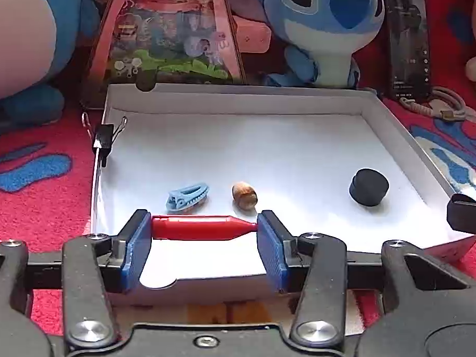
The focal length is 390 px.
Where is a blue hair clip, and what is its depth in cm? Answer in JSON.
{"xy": [181, 200], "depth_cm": 28.2}
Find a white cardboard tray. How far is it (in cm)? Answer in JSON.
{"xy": [299, 146], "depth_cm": 37.7}
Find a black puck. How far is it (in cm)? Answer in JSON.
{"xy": [368, 188], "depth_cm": 31.2}
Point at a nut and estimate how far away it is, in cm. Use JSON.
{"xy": [244, 195], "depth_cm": 29.3}
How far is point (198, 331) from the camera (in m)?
0.061
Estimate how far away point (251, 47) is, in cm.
42.1
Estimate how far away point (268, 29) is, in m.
0.414
